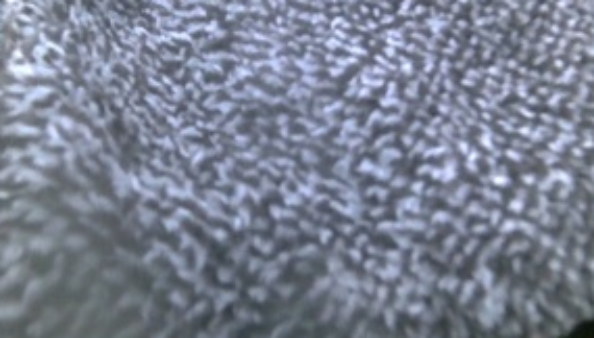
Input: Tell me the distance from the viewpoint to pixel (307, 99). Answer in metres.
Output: Maybe 0.062 m.
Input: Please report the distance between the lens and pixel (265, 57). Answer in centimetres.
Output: About 6.4 cm from the camera.
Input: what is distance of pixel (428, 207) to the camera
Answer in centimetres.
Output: 5.5 cm from the camera.
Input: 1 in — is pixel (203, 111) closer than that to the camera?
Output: No
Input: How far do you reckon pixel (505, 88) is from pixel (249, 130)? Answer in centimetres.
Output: It comes to 3.6 cm.
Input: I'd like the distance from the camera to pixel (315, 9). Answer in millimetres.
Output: That's 69 mm.
